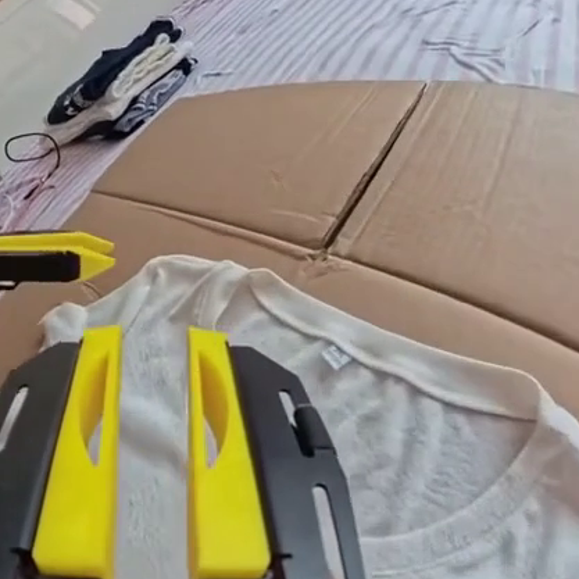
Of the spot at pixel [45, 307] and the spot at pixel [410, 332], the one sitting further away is the spot at pixel [45, 307].
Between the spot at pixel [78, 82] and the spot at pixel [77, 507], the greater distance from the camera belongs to the spot at pixel [78, 82].
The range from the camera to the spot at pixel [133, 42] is seventy-six centimetres.
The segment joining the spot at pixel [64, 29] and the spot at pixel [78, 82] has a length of forty-five centimetres.
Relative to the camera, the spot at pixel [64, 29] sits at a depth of ninety-nine centimetres.
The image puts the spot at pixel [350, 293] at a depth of twenty-nine centimetres.
